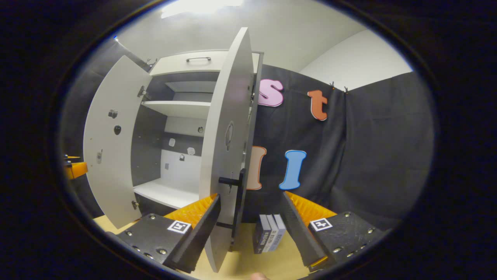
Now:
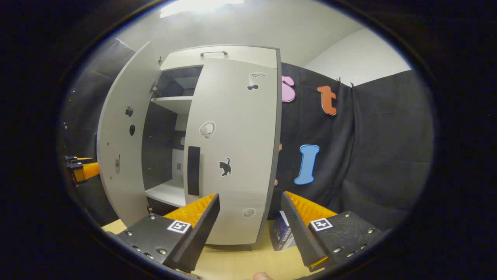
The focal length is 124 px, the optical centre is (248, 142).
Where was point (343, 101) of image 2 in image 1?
[334, 106]
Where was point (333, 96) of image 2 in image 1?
[324, 101]
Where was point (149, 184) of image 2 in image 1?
[137, 181]
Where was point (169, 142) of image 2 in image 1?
[158, 142]
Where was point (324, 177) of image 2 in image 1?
[311, 183]
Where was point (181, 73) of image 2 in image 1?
[169, 78]
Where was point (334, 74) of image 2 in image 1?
[328, 79]
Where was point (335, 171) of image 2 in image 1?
[323, 177]
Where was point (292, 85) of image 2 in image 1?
[280, 90]
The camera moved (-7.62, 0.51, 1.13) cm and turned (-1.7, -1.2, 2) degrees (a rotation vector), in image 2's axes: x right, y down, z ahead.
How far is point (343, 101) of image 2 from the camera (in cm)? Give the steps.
In image 1: (334, 106)
Lens distortion: too large to triangulate
Depth by eye: about 72.5 cm
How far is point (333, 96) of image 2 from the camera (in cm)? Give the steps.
In image 1: (324, 101)
Lens distortion: too large to triangulate
Depth by eye: about 73.0 cm
